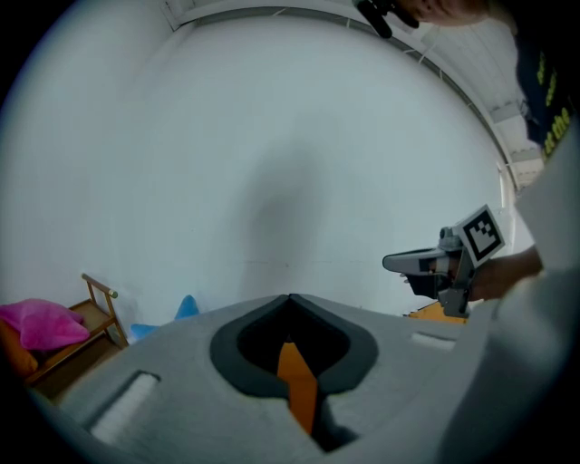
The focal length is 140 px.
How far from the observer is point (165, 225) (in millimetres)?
410

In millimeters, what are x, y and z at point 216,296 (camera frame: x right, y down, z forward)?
(-279, 249, 448)

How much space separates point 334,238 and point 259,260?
27.1 centimetres

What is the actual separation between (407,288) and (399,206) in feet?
1.308

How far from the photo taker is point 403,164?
0.466m

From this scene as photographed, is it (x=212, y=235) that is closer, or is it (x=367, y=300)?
(x=212, y=235)

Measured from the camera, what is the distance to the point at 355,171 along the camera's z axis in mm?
453

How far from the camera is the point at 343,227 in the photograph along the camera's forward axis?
0.465 metres

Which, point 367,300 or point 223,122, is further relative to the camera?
point 367,300

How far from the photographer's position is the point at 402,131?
0.456 meters

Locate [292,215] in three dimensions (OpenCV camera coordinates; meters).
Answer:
(0.006, -0.051, 0.448)

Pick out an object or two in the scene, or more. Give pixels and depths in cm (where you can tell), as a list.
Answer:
- pink cushion [36,322]
- blue cushion [186,309]: 32.0 cm

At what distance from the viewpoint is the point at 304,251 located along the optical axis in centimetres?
46.1

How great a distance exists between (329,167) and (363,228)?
0.842 ft

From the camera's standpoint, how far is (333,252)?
46.9cm

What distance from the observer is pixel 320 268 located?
47.1cm

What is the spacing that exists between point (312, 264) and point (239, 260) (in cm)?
25.1
